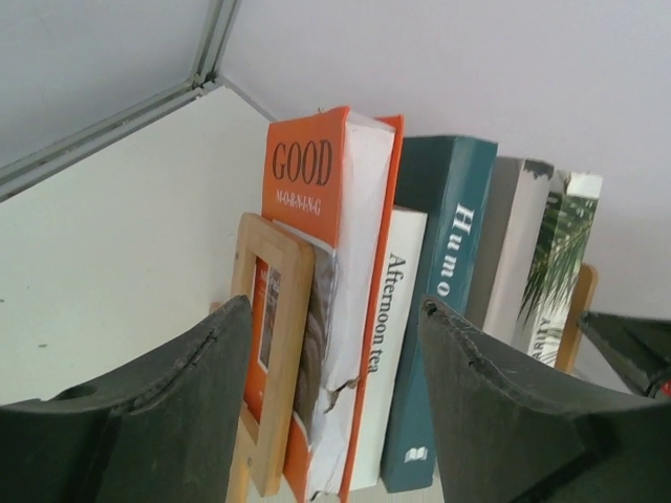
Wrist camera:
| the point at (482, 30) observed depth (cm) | 54.9 |
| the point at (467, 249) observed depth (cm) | 32.3 |
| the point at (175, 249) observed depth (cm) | 54.4 |
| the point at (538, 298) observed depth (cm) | 38.3 |
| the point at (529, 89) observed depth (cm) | 56.4 |
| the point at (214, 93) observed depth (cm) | 72.4 |
